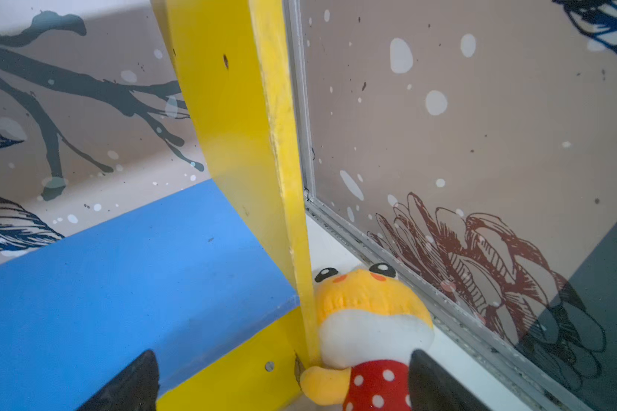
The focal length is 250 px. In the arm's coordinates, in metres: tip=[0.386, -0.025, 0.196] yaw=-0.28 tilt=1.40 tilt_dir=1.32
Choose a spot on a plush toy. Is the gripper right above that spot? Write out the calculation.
Plush toy: at (373, 317)
Going straight down, the gripper lands at: (294, 408)
Gap right in the picture ≈ 0.064 m
Gap up in the picture ≈ 0.077 m
Picture right, in the arm's axes = (cos(yaw), sin(yaw)) = (cos(-0.28), sin(-0.28)) = (0.961, -0.276)
Picture up, in the arm's axes = (-sin(yaw), cos(yaw)) = (0.276, 0.961)
Move = gap right · picture right + gap up · picture up = 0.064 · (0.961, -0.276) + 0.077 · (0.276, 0.961) = (0.083, 0.056) m
Goal = tip + move = (0.386, -0.025) + (0.083, 0.056) = (0.469, 0.031) m
Length of the move = √(0.083² + 0.056²) = 0.100 m
Lined up (within 0.02 m)? 0.100 ≥ 0.02, so no
